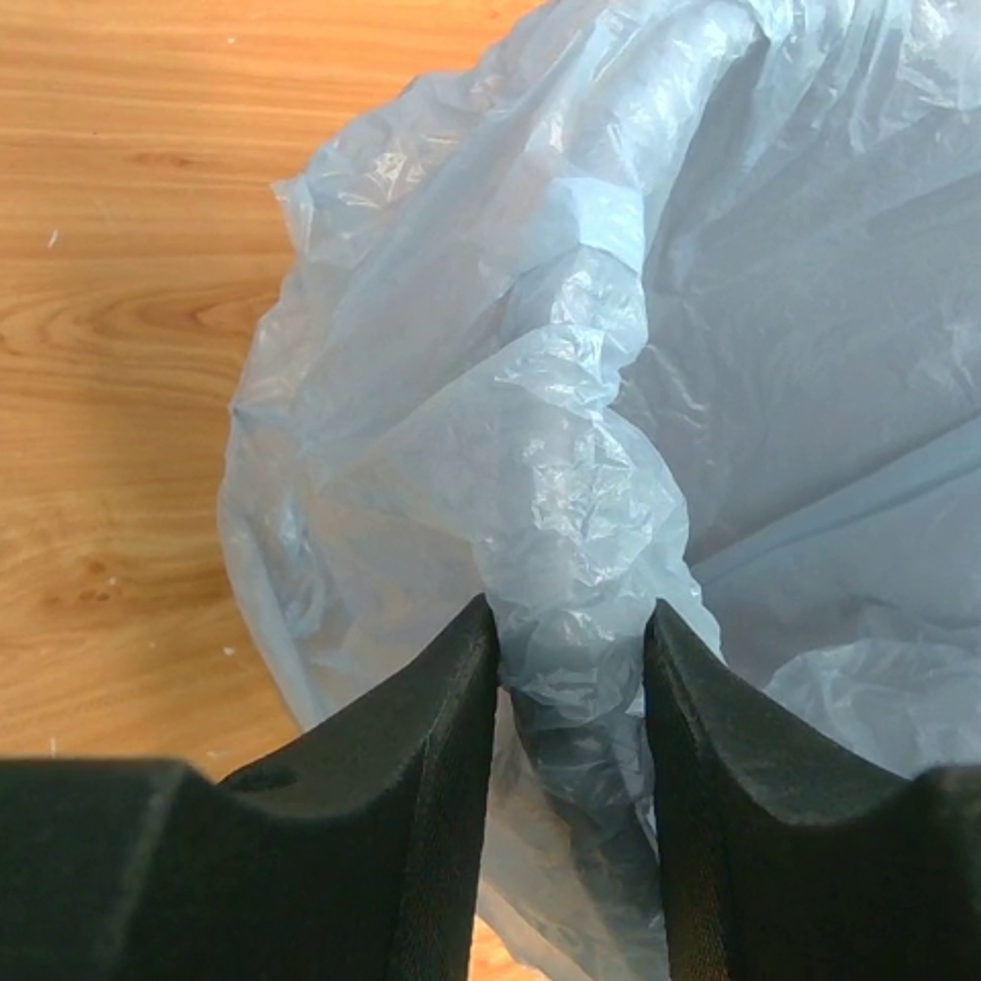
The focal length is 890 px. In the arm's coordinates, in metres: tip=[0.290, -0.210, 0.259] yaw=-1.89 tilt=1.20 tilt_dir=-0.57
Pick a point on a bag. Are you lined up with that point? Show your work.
Bag: at (577, 614)
Where the gripper would land if lowered vertically: (243, 670)
Gap right in the image ≈ -0.012 m (measured parallel to the ground, though from here the point appears right of the landing spot)
Gap up in the image ≈ -0.004 m
Image right, in the arm's axes = (cos(yaw), sin(yaw)) = (cos(-1.89), sin(-1.89)) = (-0.314, -0.949)
Image up, in the arm's axes = (-sin(yaw), cos(yaw)) = (0.949, -0.314)
Move = gap right · image right + gap up · image up = -0.012 · (-0.314, -0.949) + (-0.004) · (0.949, -0.314) = (0.000, 0.013) m
Goal = tip + move = (0.290, -0.210) + (0.000, 0.013) = (0.290, -0.197) m
Distance to move = √(0.000² + 0.013²) = 0.013 m
Lined up (within 0.02 m)? 0.013 < 0.02, so yes
